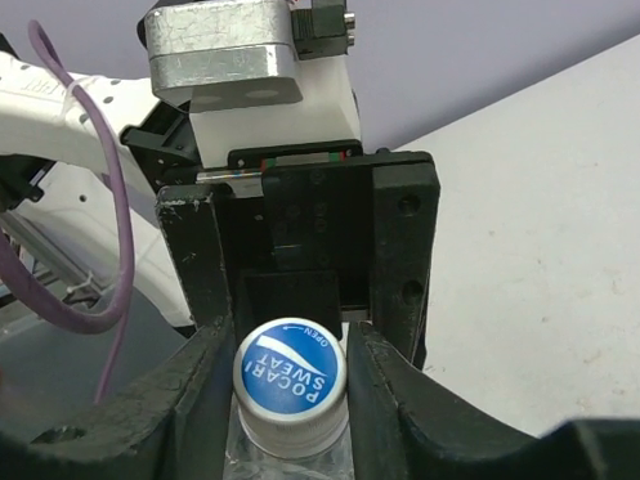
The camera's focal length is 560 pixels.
Prompt: Current distance from fingertips to the blue-and-white bottle cap?
Response: 0.9 cm.

